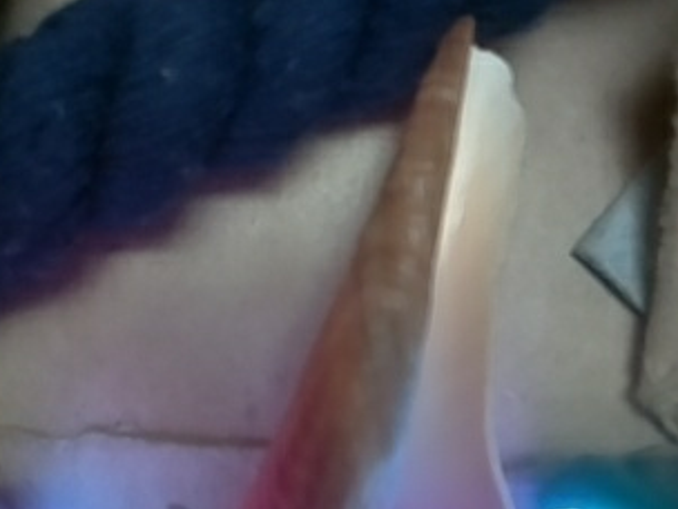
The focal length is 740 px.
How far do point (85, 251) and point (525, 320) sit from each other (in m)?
0.04

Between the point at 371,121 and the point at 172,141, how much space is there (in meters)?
0.02

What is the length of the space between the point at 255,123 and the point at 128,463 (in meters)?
0.03

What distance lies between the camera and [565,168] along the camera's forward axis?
0.07 metres

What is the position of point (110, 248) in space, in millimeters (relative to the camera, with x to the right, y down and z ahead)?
(-19, 0, 59)

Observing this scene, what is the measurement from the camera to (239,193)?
6.2cm

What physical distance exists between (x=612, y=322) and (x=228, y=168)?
3.6 cm

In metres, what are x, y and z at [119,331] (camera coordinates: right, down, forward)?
(-0.018, 0.006, 0.059)

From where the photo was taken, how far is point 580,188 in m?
0.07

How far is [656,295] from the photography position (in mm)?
67

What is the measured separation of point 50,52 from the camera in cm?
4.9

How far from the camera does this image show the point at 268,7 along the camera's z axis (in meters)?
0.05

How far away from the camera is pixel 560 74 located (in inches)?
2.67

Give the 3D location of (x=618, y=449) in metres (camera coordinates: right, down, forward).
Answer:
(0.025, 0.017, 0.067)

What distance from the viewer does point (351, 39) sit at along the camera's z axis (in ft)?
0.18

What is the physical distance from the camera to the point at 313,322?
0.206ft
